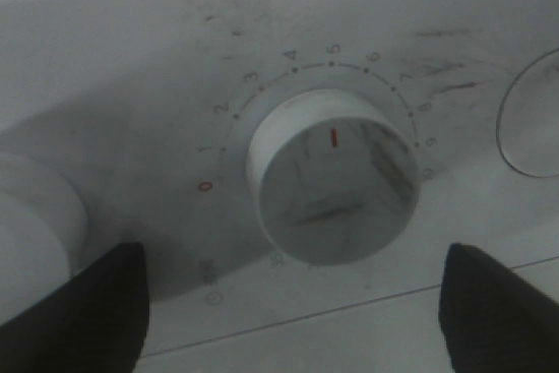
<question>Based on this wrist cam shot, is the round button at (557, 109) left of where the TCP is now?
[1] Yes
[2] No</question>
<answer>[2] No</answer>
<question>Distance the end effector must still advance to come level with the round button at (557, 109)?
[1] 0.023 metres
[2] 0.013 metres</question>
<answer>[1] 0.023 metres</answer>
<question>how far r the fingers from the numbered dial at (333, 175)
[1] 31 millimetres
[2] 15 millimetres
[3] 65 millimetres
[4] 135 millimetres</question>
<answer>[1] 31 millimetres</answer>
